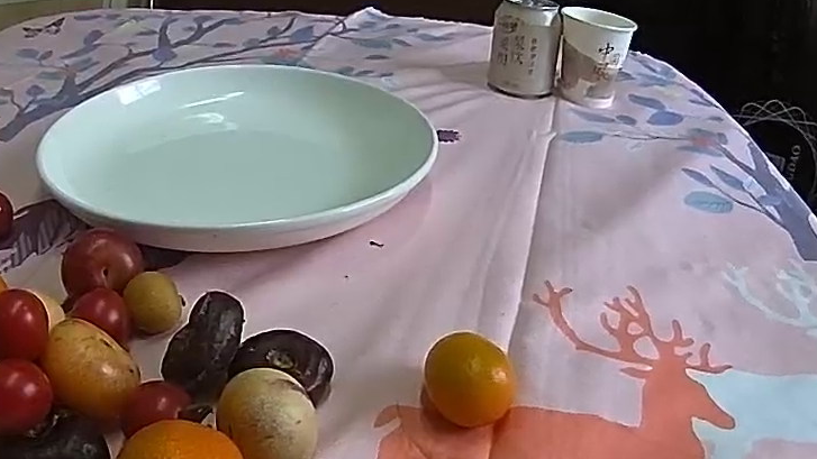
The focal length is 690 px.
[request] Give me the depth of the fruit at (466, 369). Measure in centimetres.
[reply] 26.8 centimetres
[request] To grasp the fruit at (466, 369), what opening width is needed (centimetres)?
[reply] 3.6 centimetres
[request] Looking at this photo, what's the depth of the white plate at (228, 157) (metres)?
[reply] 0.462 metres
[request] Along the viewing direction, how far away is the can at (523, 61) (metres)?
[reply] 0.593 metres
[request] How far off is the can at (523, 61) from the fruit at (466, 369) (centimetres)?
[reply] 43.4 centimetres
